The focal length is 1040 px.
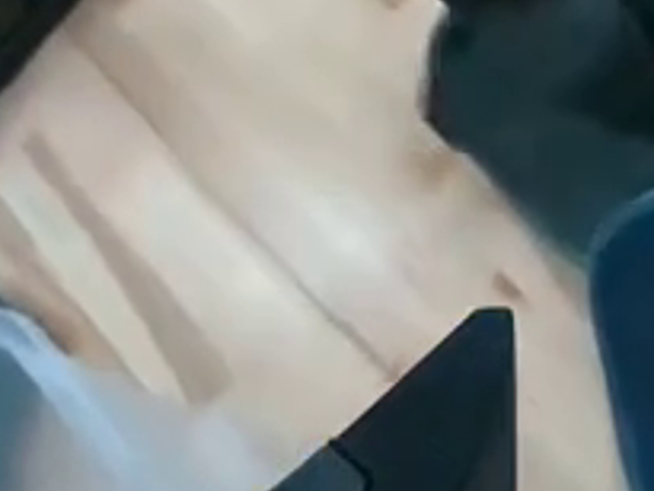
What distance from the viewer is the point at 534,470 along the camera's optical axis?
47.0cm

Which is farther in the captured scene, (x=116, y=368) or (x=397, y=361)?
(x=116, y=368)

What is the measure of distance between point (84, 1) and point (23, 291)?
0.20 m

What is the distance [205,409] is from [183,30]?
23.9 centimetres

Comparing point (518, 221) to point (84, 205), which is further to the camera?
point (84, 205)

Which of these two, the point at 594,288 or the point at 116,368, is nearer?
the point at 594,288

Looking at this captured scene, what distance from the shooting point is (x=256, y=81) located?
0.62 meters

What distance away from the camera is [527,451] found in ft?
1.55

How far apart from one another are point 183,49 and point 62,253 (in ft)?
0.47

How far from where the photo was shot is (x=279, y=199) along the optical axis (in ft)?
1.93

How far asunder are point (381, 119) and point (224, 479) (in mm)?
204

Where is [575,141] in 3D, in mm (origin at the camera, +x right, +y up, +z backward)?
(118, 49, -479)

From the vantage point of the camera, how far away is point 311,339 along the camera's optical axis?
55.2 cm

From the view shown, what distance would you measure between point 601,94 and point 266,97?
0.22 m

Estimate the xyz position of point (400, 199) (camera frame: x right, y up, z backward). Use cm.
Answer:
(4.0, 2.5, -54.8)

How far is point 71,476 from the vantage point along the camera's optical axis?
0.61 metres

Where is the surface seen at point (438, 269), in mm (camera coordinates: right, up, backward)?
(58, -12, -524)

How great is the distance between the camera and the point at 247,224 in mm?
596

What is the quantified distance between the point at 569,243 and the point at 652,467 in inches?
4.41

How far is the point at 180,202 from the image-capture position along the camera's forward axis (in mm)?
627

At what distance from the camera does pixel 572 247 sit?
1.573ft
